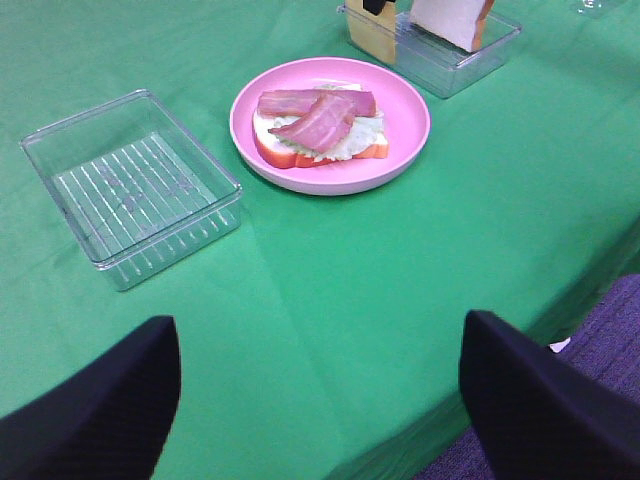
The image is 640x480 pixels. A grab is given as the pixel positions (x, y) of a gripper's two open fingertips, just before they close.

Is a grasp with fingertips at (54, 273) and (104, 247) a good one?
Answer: No

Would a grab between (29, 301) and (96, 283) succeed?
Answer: No

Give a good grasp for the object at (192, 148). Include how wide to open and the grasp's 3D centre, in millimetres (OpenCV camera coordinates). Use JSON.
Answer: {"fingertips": [[54, 229], [85, 214]], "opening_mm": 29, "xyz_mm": [-225, 3, 451]}

